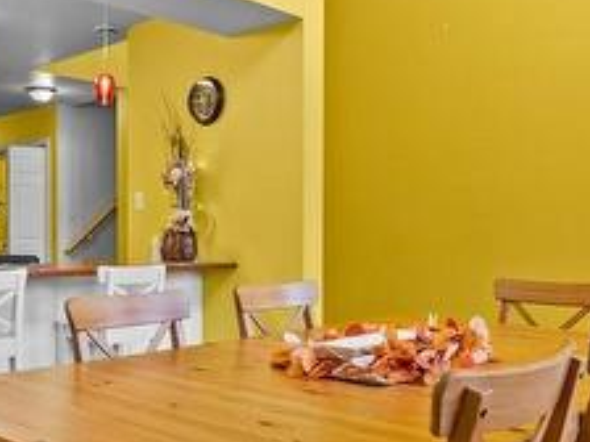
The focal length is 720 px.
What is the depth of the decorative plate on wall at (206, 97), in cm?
488.7
